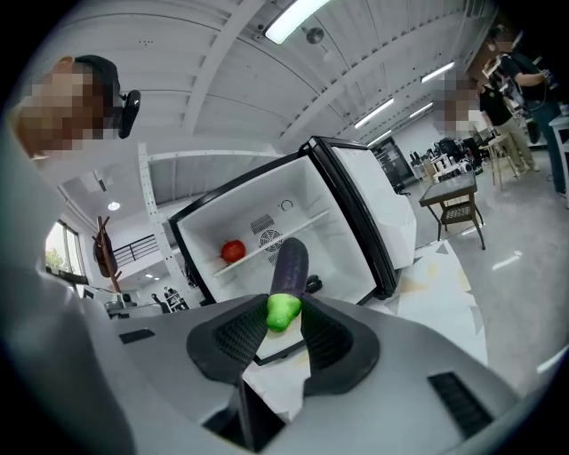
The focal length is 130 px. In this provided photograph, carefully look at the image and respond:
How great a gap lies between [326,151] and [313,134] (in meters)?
3.57

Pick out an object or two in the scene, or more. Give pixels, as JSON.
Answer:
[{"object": "eggplant", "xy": [289, 266]}]

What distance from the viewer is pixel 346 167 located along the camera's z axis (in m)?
0.29

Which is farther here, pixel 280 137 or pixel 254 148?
pixel 280 137

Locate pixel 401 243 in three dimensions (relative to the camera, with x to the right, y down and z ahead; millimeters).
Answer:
(290, 41, 274)

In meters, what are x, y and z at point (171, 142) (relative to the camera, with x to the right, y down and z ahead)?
(-1.467, -1.080, 1.233)

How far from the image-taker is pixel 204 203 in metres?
0.29

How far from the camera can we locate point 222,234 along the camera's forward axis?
1.558ft

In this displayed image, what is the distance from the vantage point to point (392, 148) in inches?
166.95

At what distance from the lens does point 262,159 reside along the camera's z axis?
1303 mm

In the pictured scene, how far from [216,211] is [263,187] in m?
0.15

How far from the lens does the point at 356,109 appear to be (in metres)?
2.53

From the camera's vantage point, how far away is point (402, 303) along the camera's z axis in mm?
256

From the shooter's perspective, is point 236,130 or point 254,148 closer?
point 236,130

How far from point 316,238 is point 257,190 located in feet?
0.97

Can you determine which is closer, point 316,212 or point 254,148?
point 316,212

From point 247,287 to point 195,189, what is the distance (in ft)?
3.81

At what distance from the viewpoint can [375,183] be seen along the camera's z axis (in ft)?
1.29
